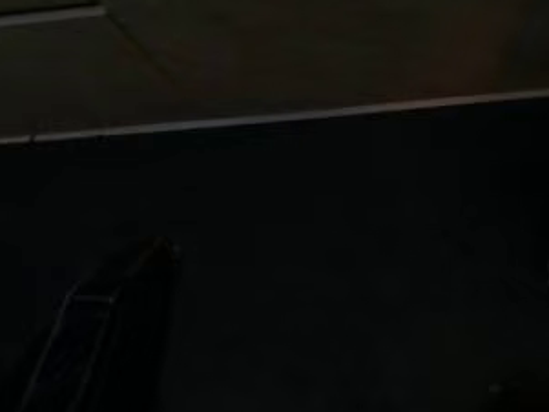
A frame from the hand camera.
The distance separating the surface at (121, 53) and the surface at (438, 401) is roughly 41.3 cm.
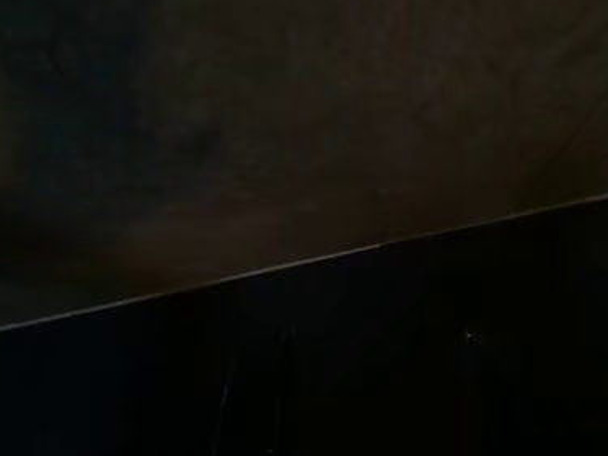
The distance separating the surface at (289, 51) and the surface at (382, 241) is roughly 31.0 cm.
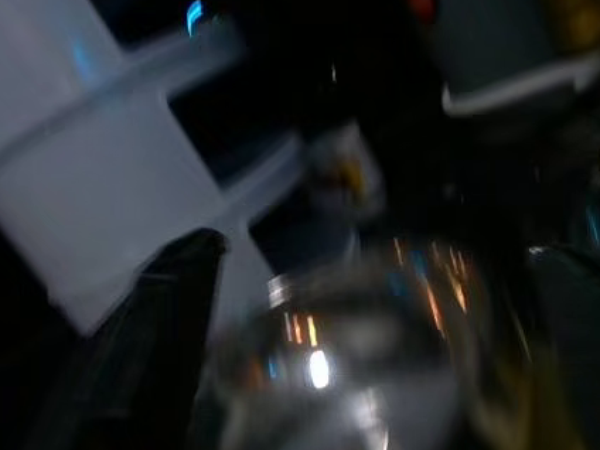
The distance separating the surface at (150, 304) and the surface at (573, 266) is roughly 6.9 cm.
